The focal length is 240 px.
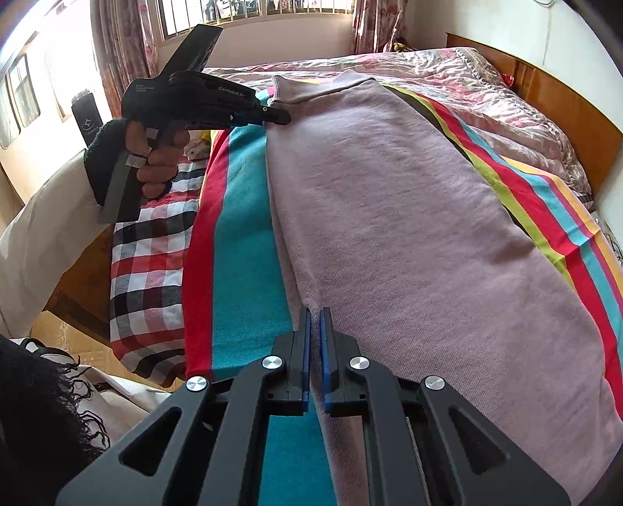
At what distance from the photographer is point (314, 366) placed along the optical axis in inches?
4.25

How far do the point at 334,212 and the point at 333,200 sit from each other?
12 millimetres

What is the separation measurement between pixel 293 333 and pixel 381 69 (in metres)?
1.434

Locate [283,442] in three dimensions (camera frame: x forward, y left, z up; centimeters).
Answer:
(9.8, 1.6, -9.8)

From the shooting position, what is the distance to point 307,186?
0.184 meters

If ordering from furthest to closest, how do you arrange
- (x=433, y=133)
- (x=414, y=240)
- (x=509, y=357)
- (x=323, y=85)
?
(x=323, y=85)
(x=433, y=133)
(x=414, y=240)
(x=509, y=357)

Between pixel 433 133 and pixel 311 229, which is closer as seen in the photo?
pixel 311 229

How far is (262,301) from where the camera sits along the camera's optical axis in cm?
14.5

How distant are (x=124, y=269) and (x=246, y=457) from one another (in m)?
0.476

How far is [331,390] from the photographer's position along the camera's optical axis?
7.3 cm

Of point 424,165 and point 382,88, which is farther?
point 382,88

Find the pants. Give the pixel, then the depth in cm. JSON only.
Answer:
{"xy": [409, 233], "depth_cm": 15.4}

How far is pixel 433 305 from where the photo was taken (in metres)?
0.124

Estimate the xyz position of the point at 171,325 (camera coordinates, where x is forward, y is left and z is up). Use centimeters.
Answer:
(33.6, 23.4, -11.2)

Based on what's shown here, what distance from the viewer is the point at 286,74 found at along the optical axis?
89.7 centimetres

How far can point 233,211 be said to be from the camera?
7.60 inches

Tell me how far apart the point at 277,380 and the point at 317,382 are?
36 mm

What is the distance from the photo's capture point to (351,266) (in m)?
0.144
